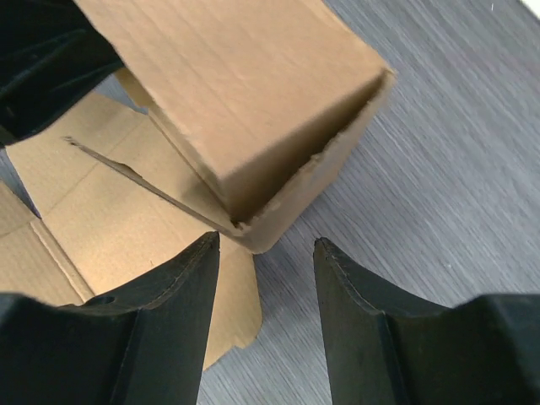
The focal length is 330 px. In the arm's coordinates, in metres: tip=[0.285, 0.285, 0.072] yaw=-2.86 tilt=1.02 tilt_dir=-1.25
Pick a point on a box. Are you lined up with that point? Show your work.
Box: pixel (263, 92)
Spot straight below the gripper: (271, 244)
Offset right in the picture ≈ 0.004 m
Offset up in the picture ≈ 0.038 m
Picture right, in the arm's axes = (cos(yaw), sin(yaw)) = (cos(-2.86), sin(-2.86)) = (-0.961, -0.278)
Picture up, in the arm's axes = (-sin(yaw), cos(yaw)) = (0.278, -0.961)
Move = offset right · picture right + offset up · picture up = 0.004 · (-0.961, -0.278) + 0.038 · (0.278, -0.961) = (0.007, -0.038) m
New position = tip + move = (0.285, 0.285) + (0.007, -0.038) = (0.292, 0.247) m
Distance to move = √(0.007² + (-0.038)²) = 0.039 m
Lined up (within 0.02 m)? 0.039 ≥ 0.02, so no
